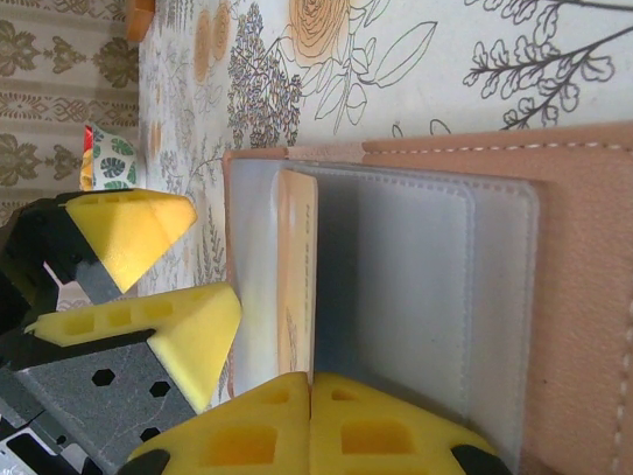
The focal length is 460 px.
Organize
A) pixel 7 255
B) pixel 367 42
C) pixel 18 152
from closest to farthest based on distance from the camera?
pixel 367 42 → pixel 7 255 → pixel 18 152

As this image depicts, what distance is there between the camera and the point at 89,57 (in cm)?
59.7

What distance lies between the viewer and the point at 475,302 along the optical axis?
0.071 meters

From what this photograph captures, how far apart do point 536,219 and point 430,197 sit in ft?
0.069

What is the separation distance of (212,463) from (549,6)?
8.2 centimetres

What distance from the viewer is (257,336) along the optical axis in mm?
156

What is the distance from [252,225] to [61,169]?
0.557 meters

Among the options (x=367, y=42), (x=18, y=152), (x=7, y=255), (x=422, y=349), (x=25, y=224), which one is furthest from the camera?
(x=18, y=152)

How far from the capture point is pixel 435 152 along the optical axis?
0.079 metres

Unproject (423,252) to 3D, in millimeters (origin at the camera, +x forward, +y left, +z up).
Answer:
(82, -19, -3)

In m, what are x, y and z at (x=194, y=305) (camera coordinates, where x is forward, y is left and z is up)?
(0.149, 0.040, -0.022)

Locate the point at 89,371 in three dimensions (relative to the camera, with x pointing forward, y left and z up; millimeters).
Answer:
(127, 64, -38)

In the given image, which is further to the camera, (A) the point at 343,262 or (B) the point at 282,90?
(B) the point at 282,90

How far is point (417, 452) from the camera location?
0.212 ft

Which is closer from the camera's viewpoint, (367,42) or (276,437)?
(276,437)

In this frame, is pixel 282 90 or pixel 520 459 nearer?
pixel 520 459

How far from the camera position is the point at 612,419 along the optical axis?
55 millimetres

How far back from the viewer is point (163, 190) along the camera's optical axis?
38.6 cm

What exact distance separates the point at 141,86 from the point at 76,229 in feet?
1.190

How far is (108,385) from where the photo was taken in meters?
0.131

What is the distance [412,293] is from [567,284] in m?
0.031

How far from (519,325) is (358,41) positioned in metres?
0.075

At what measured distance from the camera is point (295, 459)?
6.2cm
